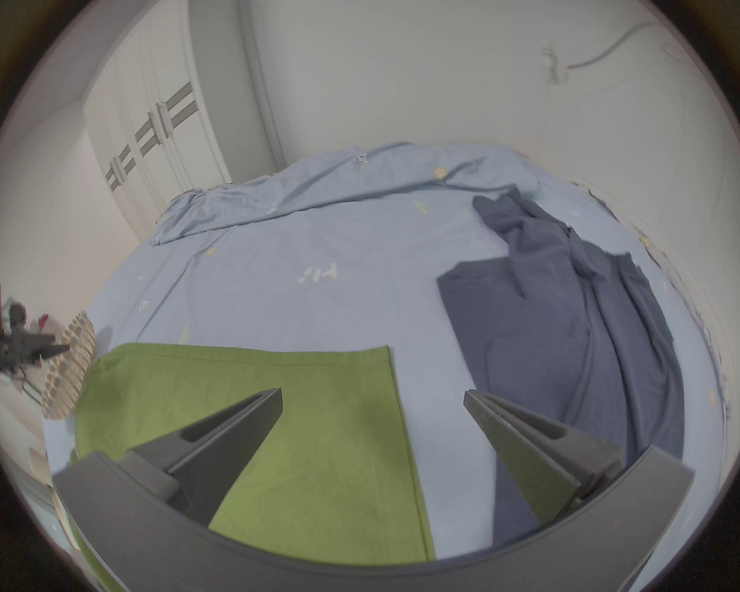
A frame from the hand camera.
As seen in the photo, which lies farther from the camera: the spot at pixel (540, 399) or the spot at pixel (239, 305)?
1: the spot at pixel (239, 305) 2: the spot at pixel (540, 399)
1
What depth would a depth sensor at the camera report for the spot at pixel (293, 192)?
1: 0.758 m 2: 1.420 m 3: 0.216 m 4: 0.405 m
4
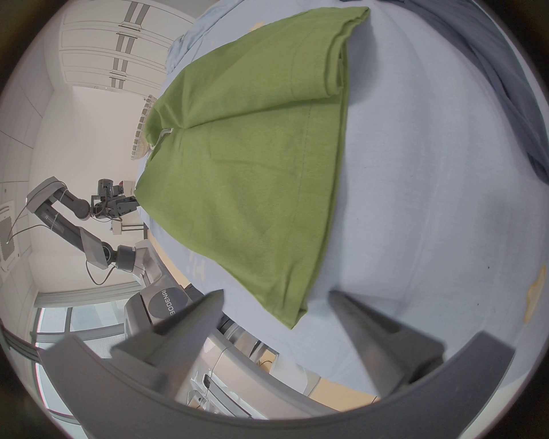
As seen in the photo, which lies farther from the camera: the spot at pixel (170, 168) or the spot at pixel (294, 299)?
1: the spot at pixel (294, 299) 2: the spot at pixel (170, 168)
2
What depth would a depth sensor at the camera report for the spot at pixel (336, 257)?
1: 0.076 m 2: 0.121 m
1
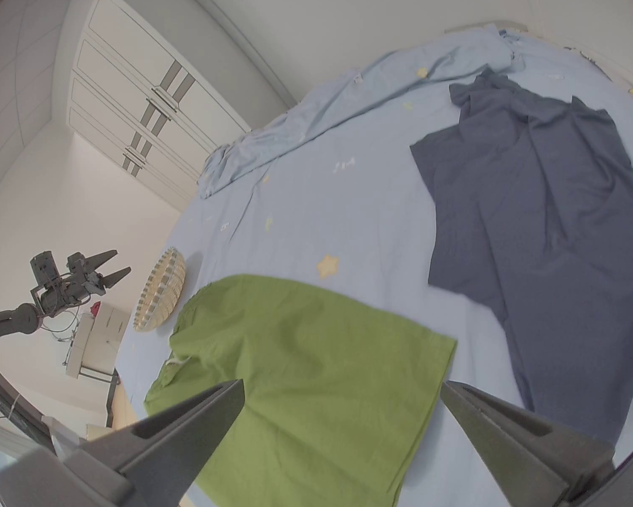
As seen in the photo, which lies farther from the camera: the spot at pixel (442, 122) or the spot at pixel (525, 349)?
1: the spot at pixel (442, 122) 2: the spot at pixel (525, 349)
1
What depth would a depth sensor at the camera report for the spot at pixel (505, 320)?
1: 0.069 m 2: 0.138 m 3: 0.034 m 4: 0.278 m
2
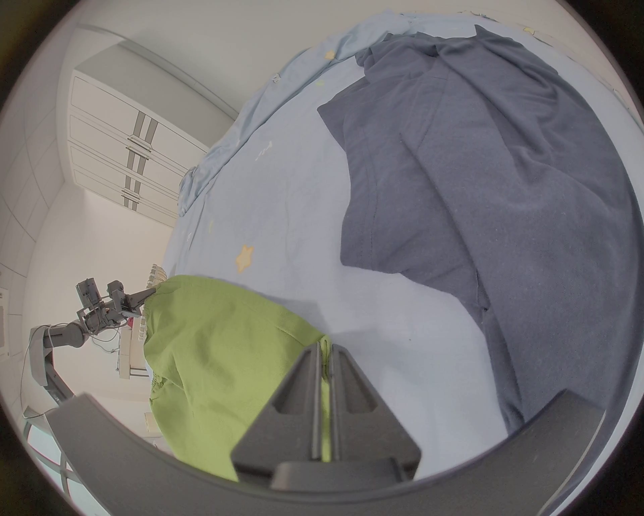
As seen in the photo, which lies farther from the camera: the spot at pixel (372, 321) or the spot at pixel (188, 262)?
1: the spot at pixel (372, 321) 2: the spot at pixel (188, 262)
2
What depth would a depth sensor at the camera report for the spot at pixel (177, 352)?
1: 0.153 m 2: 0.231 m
1
